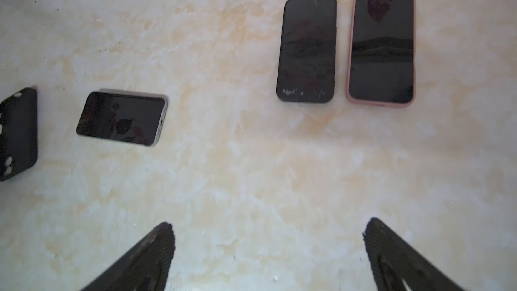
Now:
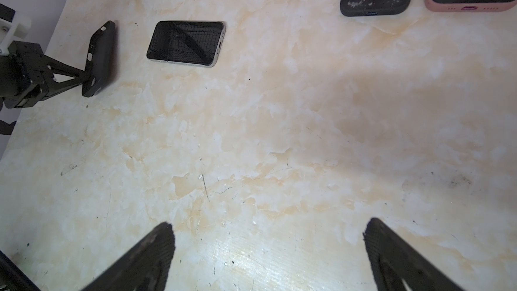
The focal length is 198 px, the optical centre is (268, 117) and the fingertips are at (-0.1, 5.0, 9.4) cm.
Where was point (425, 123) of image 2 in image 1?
[352, 210]
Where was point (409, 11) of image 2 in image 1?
[334, 101]
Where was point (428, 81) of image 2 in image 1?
[352, 168]
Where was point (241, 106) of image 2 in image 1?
[185, 192]
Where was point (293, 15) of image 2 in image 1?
[235, 95]
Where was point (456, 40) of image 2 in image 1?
[371, 131]
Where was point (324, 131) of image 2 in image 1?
[268, 219]
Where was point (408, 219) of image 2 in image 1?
out of view
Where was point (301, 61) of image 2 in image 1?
[244, 144]
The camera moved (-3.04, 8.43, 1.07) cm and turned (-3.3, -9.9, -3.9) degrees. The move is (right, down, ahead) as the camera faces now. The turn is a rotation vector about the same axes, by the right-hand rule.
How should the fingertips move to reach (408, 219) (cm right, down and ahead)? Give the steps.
Match in image 1: out of view, so can't triangulate
Depth by eye ≈ 17.9 cm
Right of the camera ≈ 12.7 cm
Down from the camera ≈ 8.6 cm
Offset = (right, down, depth) - fingertips = (12.7, 8.6, 17.9) - (-0.1, 5.0, 9.4) = (12.8, 3.6, 8.5) cm
Between the fingers? no
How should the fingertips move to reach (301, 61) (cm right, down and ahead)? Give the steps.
Match in image 1: (244, 144)
Lens distortion: small, but non-square pixels can throw off triangulation
Depth by eye ≈ 25.2 cm
Right of the camera ≈ 4.2 cm
Down from the camera ≈ -6.7 cm
Offset = (right, down, depth) - fingertips = (4.2, -6.7, 25.2) - (-0.1, 5.0, 9.4) = (4.3, -11.7, 15.8) cm
Between the fingers? no
